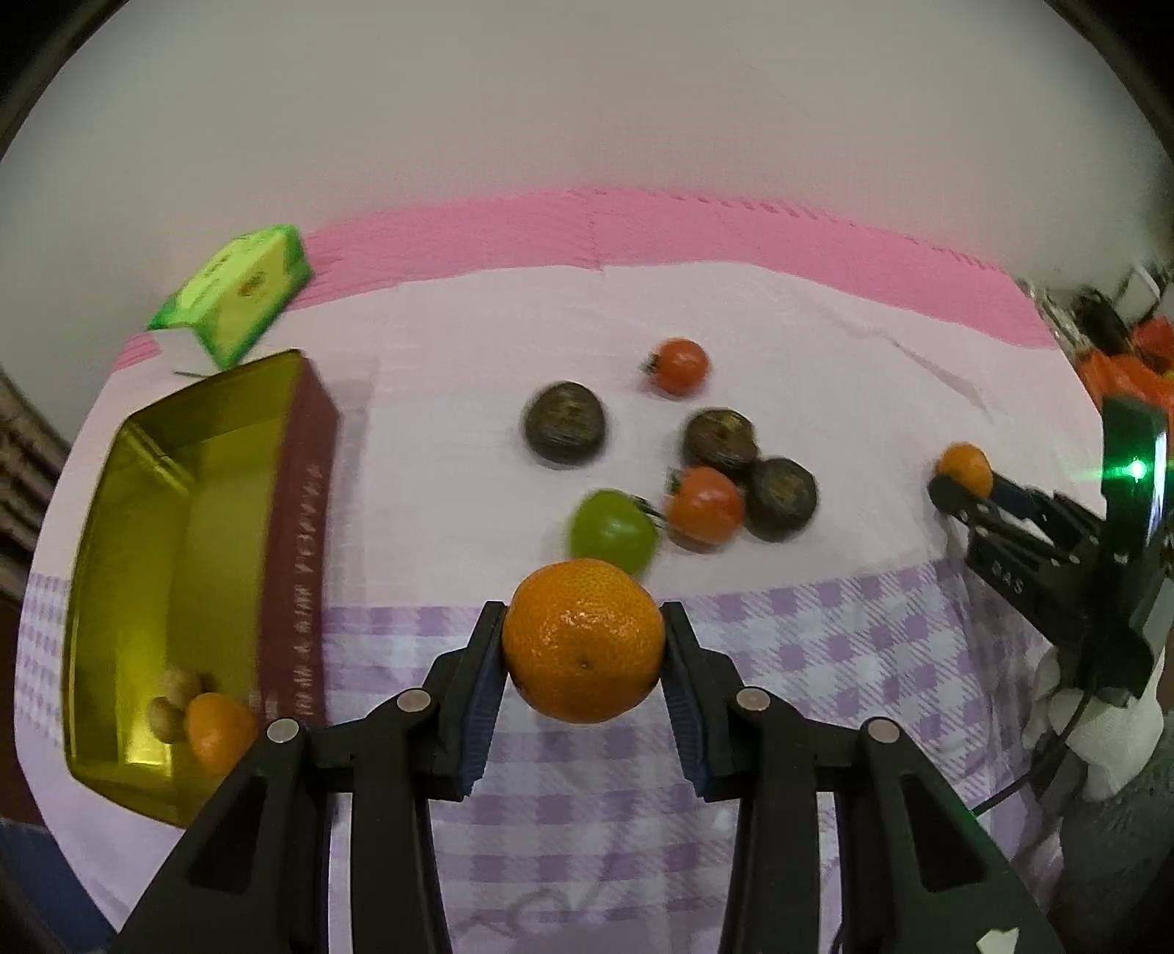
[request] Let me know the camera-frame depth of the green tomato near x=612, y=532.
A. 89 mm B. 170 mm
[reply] B
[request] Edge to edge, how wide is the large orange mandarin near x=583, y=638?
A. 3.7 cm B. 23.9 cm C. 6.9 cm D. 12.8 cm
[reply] A
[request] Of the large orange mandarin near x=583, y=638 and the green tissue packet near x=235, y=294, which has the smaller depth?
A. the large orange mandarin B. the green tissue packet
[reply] A
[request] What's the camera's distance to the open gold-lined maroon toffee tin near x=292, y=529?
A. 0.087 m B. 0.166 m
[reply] B
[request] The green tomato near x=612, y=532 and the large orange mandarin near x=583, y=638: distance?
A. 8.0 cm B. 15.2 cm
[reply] A
